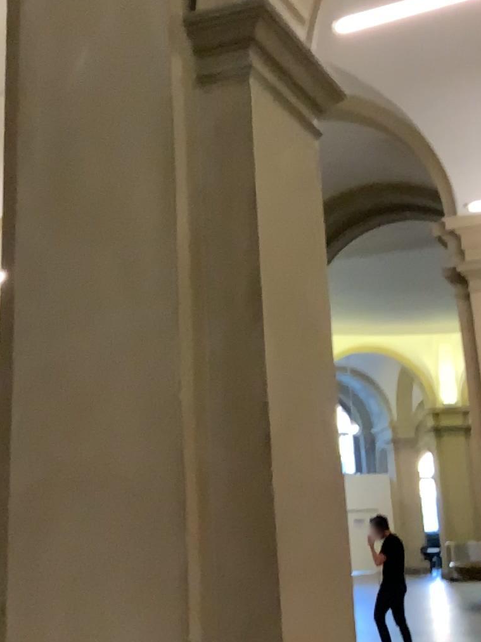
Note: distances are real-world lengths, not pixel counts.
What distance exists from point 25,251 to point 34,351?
1.05ft

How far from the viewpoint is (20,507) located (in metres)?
2.86

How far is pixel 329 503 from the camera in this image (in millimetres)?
2842

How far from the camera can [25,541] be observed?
2832 millimetres

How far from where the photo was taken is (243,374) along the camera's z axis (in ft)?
9.43

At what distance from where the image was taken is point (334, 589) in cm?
283

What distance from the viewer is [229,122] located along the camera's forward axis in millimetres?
3050

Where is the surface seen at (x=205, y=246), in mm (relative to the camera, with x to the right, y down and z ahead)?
(-100, -216, 2964)

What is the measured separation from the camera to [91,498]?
276cm

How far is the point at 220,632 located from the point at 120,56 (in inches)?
63.6

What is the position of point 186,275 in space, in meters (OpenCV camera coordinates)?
(-0.15, -0.13, 2.92)

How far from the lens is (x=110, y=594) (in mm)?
2699

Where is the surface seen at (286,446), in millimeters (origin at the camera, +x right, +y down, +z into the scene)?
(123, 334, 2824)

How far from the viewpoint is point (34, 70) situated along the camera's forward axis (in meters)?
3.13
